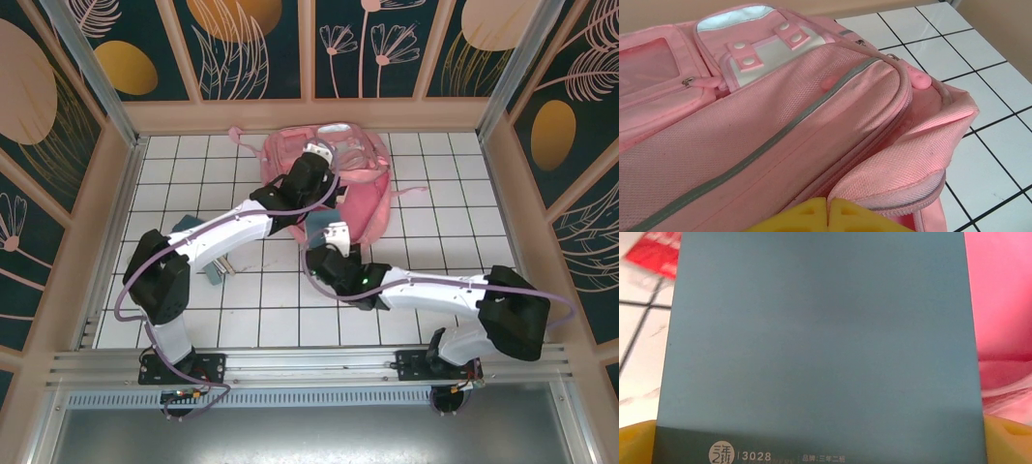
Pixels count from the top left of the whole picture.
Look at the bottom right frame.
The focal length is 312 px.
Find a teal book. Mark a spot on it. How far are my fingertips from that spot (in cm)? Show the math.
Where the fingertips would meet: pixel (817, 436), depth ≈ 9.3 cm
Teal book: pixel (819, 311), depth ≈ 9.4 cm
Forward = object depth - fingertip depth = 9.4 - 9.3 = 0.1 cm
Right of the fingertips ≈ 0.1 cm
Down from the fingertips ≈ -3.7 cm
Distance = √(forward² + right² + down²) = √(0.1² + 0.1² + (-3.7)²) = 3.7 cm
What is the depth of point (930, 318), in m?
0.093
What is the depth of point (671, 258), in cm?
27.3
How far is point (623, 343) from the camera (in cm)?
24.6
